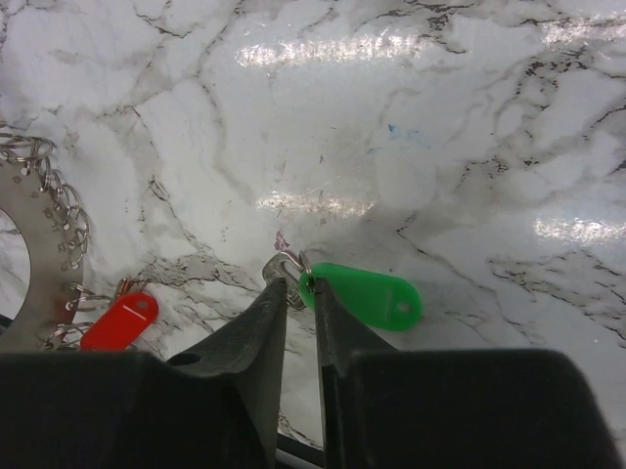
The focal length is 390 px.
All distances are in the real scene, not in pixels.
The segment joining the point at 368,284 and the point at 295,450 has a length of 11.4cm.
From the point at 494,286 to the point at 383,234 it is 4.1cm.
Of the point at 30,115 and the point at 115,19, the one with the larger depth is the point at 30,115.
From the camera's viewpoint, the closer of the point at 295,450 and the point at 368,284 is the point at 368,284.
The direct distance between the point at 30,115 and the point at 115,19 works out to 8.7cm.
